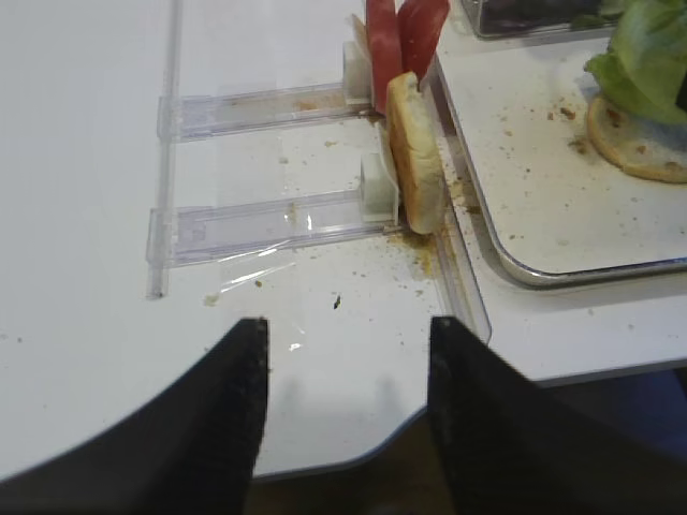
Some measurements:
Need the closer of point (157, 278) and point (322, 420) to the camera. point (322, 420)
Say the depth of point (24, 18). 0.494 meters
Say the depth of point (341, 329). 0.320 meters
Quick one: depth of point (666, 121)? 0.353 meters
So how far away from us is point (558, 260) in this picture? 0.331 meters
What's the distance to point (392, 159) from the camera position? 0.334 meters
